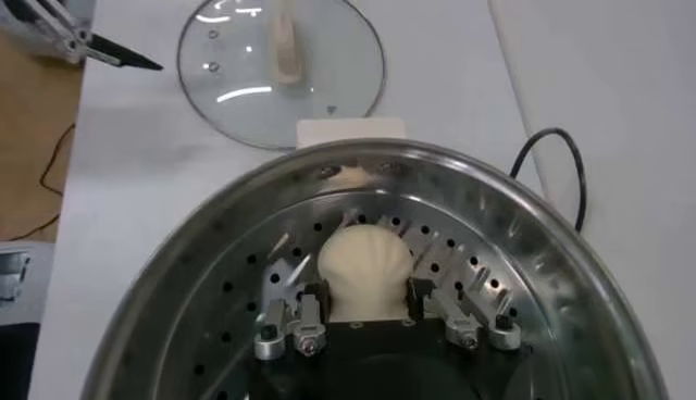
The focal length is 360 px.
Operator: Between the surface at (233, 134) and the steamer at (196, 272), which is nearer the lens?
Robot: steamer at (196, 272)
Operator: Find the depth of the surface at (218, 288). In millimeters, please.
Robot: 241
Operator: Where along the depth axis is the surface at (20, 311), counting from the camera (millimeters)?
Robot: 776
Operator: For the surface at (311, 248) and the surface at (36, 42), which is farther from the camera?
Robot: surface at (36, 42)
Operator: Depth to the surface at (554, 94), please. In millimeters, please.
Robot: 536
